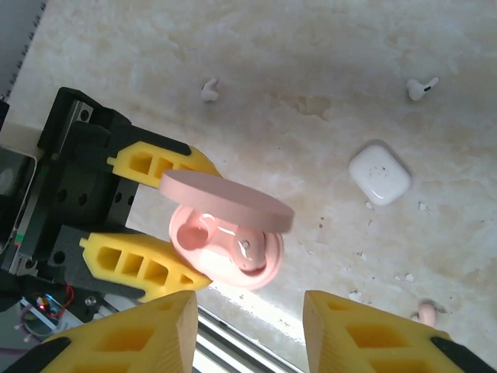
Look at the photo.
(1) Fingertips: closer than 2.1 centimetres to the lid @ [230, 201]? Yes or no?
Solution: no
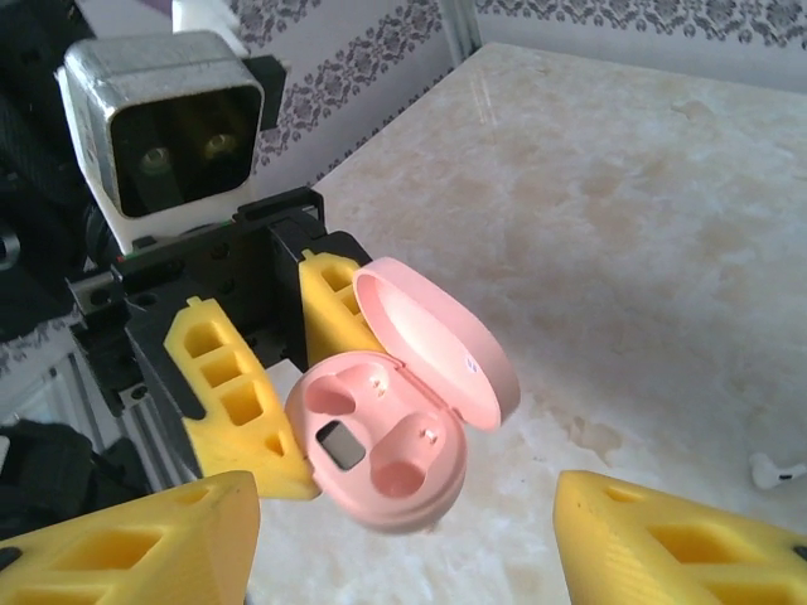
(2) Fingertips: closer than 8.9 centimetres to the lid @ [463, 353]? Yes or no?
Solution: yes
